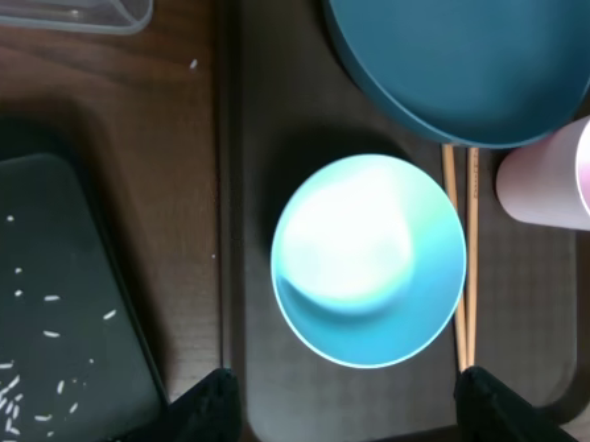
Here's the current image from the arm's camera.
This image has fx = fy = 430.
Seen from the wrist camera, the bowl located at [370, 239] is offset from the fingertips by 1.7 centimetres to the right.
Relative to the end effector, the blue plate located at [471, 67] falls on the right.
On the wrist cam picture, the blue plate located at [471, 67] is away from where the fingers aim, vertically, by 4.7 centimetres up.
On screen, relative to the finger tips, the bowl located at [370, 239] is higher.
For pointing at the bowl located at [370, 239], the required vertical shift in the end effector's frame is down.
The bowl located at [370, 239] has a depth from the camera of 28.8 centimetres.
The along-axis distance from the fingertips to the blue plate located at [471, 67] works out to 26.6 centimetres.
